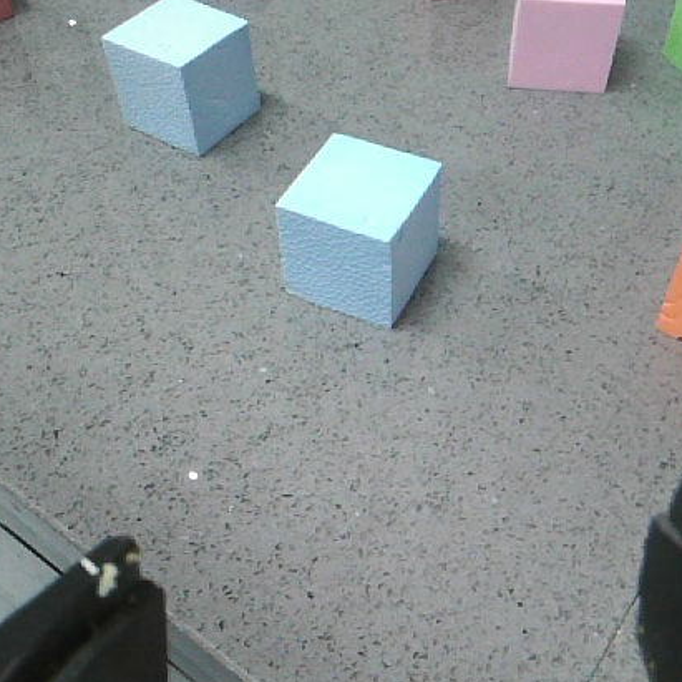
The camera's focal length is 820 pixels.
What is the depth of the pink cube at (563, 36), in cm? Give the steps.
Real span: about 6.2 cm
Endpoints: (513, 34), (615, 40)
Span in pixels = sqrt((615 - 513)^2 + (40 - 34)^2) = 102 px
Depth = focal length * real span / span in pixels = 820 * 6.2 / 102 = 49.8 cm
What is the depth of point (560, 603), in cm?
31.8
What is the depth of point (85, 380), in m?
0.386
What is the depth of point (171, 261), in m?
0.437
